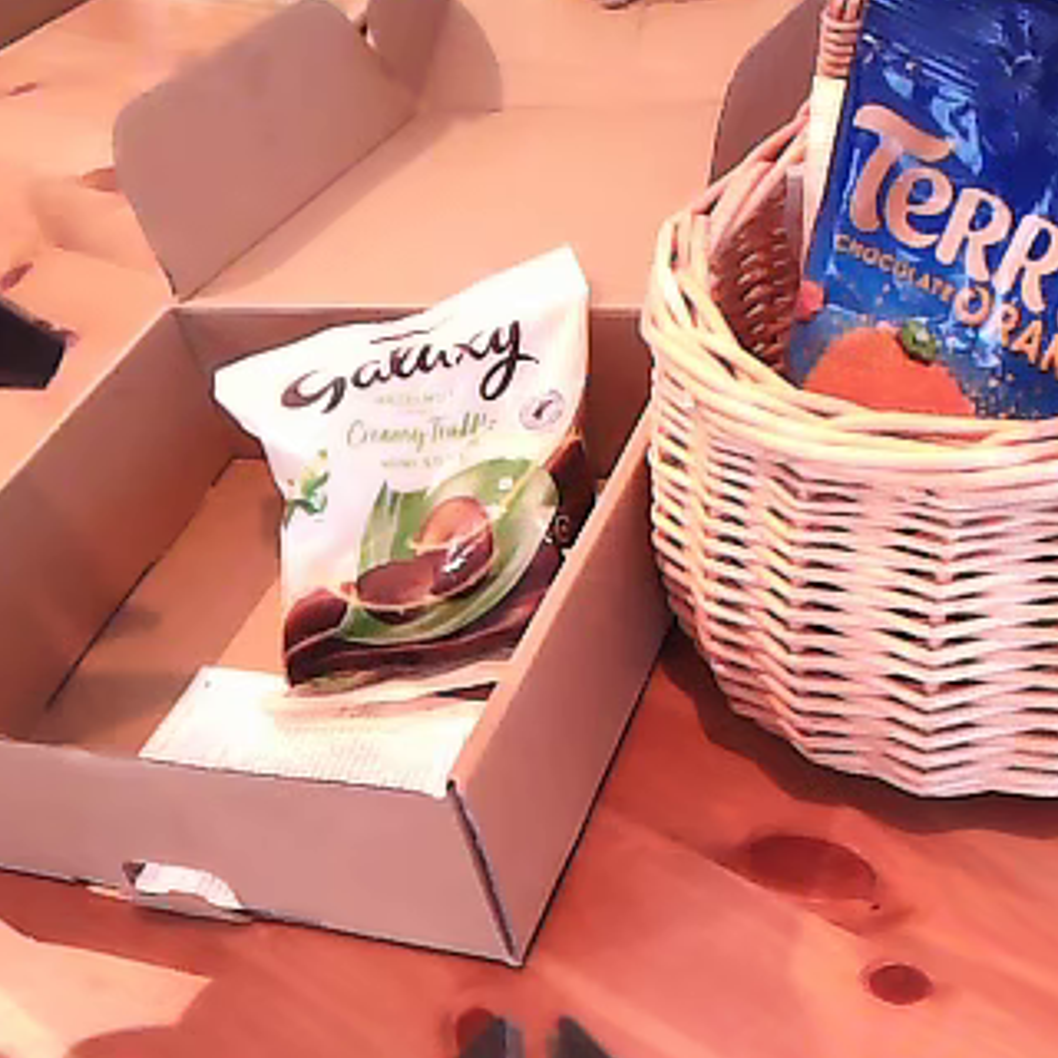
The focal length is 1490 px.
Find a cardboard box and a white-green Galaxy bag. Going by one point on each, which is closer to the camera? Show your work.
Cardboard box: at (206, 824), depth ≈ 37.2 cm
White-green Galaxy bag: at (424, 484), depth ≈ 45.3 cm
Comparison: 37.2 < 45.3
Closer to the camera: cardboard box
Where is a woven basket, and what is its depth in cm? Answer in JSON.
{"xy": [1016, 583], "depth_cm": 31.8}
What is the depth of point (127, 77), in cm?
87.1
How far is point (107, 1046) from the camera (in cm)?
38.9
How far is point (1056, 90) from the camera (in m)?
0.31
